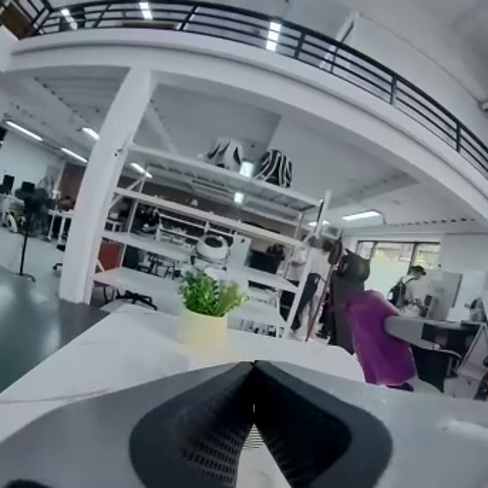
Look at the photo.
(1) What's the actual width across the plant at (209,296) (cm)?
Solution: 8.5 cm.
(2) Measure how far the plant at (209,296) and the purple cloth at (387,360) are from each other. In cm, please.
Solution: 35.8 cm.
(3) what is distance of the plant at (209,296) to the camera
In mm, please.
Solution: 464 mm.
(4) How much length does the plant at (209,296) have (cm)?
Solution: 13.8 cm.
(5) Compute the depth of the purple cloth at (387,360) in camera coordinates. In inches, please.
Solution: 9.1 in.
